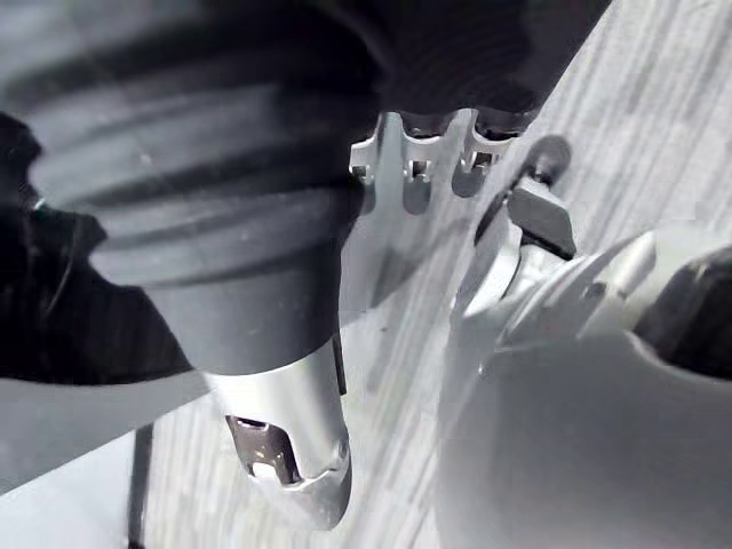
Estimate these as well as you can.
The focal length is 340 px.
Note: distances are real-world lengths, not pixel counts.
Pixel column 289, row 418 lies at a distance from pixel column 654, row 106 of about 0.614 metres.
Taking depth into account, pixel column 531, row 82 and pixel column 701, row 46 are 0.565 metres apart.
From the lens, pixel column 289, row 418 is about 0.066 metres away.
From where the picture was taken, pixel column 531, row 82 is about 0.089 metres away.
Measured from the camera, pixel column 531, row 46 is 0.072 metres away.
The distance between the camera and pixel column 536, row 18 comes out to 0.065 metres.
